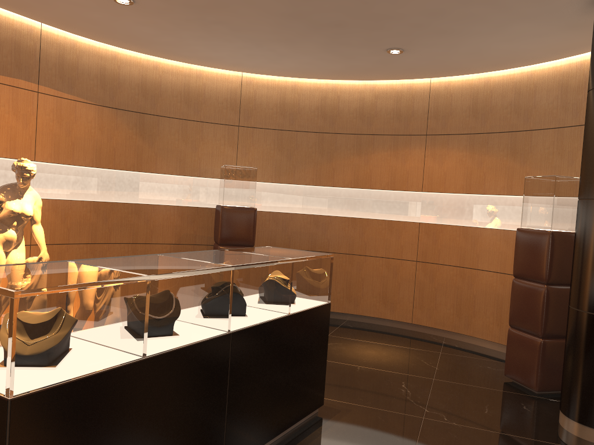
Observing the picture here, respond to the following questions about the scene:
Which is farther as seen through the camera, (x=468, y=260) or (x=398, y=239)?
(x=398, y=239)

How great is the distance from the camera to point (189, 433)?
8.56ft

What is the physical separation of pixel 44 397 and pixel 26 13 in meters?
4.65

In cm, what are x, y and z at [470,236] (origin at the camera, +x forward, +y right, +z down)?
(637, 214, 17)

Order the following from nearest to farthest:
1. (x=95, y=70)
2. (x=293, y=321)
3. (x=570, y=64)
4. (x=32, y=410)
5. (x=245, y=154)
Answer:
(x=32, y=410)
(x=293, y=321)
(x=570, y=64)
(x=95, y=70)
(x=245, y=154)

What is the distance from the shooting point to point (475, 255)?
6.31 m

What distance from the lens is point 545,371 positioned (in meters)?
4.64

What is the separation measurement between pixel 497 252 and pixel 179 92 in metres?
4.49

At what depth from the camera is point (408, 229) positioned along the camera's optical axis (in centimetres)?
685

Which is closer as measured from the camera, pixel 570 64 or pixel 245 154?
pixel 570 64

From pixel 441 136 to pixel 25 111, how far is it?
4883mm

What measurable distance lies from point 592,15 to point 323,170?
12.2ft

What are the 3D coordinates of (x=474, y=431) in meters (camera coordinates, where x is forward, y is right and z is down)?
(3.80, 1.31, 1.54)

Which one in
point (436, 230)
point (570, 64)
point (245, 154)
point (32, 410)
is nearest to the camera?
point (32, 410)

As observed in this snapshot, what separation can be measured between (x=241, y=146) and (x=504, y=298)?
3896mm

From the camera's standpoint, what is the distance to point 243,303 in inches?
116

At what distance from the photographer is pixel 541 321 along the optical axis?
4633mm

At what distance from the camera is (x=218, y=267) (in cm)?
272

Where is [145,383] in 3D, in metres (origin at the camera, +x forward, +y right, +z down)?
(2.31, -0.68, 0.73)

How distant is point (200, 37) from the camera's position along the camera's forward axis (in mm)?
5582

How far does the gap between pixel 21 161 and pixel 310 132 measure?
12.3 ft

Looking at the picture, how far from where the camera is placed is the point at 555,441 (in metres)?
3.72

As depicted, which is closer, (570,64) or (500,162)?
(570,64)
